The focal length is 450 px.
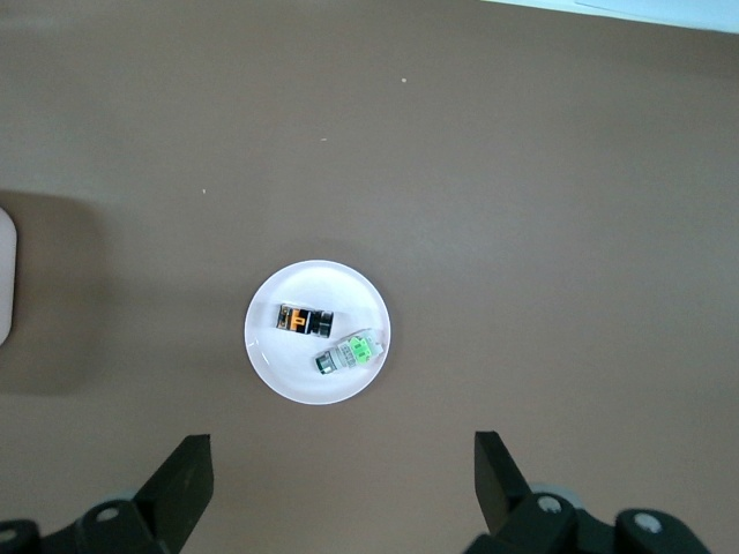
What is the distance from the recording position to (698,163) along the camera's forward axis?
1.928ft

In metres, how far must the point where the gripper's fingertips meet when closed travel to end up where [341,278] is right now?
0.41

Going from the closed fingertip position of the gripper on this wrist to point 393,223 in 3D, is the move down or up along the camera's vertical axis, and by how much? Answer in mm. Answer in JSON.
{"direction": "up", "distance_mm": 132}

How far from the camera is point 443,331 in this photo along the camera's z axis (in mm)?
586

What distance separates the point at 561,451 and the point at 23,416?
2.329 ft

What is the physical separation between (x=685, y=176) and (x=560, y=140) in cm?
17.6

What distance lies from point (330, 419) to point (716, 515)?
1.787 ft

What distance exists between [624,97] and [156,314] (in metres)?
0.67

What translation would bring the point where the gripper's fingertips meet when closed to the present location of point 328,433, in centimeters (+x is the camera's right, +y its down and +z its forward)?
(-4.7, 14.4, 42.3)

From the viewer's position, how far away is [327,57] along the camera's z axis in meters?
0.57

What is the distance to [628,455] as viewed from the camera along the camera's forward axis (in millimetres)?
601

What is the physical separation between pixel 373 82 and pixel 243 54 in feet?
0.56

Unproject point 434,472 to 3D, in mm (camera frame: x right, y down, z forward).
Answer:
(83, 259, 594)

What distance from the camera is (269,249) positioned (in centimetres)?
57.5

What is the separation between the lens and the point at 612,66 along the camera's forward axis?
0.58 m

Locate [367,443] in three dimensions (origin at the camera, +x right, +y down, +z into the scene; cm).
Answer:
(-0.6, 21.8, 58.9)

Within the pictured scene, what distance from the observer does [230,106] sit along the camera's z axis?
1.856 ft

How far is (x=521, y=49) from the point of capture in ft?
1.89

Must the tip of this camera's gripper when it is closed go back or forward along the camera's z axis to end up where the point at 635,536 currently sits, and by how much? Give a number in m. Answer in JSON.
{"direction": "back", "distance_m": 0.073}

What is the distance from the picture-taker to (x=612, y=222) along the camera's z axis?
0.59m

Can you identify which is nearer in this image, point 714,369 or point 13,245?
point 13,245

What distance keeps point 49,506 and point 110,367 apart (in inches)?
7.88

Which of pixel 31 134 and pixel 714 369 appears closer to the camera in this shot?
pixel 31 134

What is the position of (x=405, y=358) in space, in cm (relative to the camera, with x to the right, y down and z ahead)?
(4.4, 10.4, 58.6)
